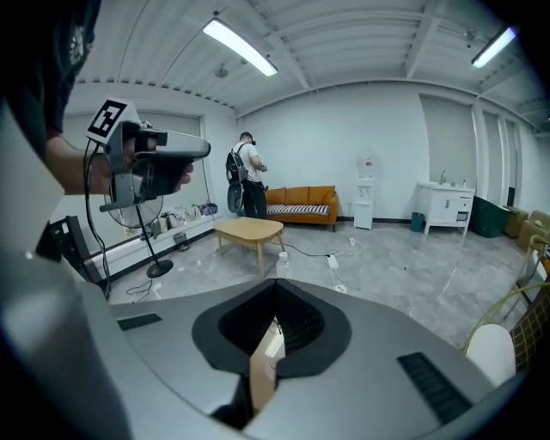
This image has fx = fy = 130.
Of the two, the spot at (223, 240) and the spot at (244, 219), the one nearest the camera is the spot at (244, 219).
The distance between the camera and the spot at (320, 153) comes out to 2.4 metres.
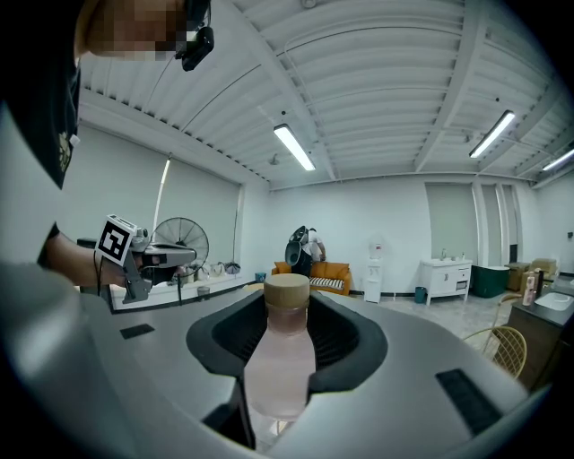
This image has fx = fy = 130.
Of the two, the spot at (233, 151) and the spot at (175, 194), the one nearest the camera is the spot at (175, 194).
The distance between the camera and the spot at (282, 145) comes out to 2.4 metres.
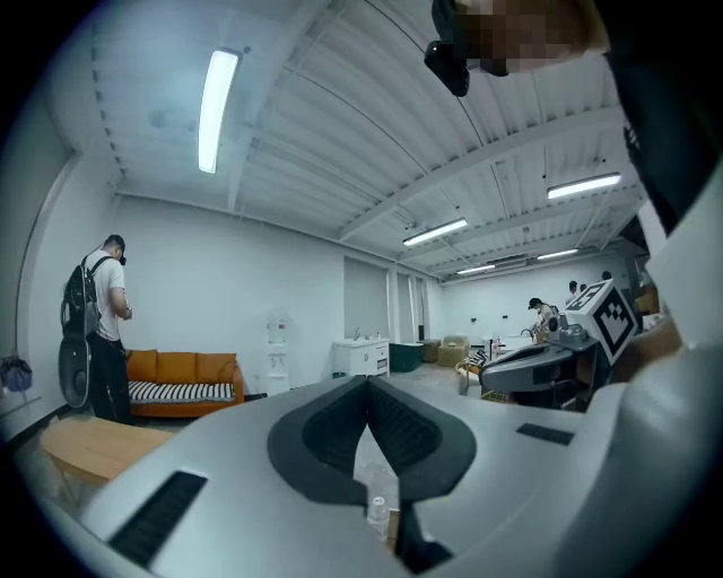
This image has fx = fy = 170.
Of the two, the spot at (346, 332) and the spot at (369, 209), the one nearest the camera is the spot at (369, 209).
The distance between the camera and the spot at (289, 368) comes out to 2.4 metres.
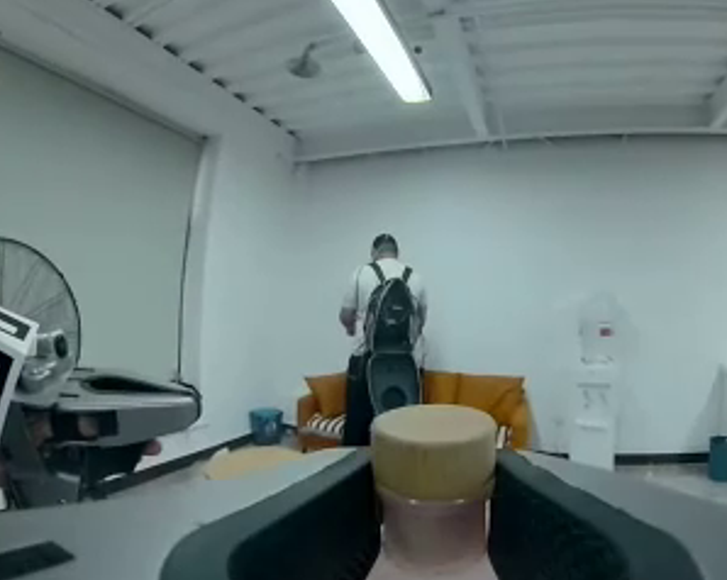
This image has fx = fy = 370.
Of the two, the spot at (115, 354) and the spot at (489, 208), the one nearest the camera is the spot at (115, 354).
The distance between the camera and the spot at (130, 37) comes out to 2.1 metres.
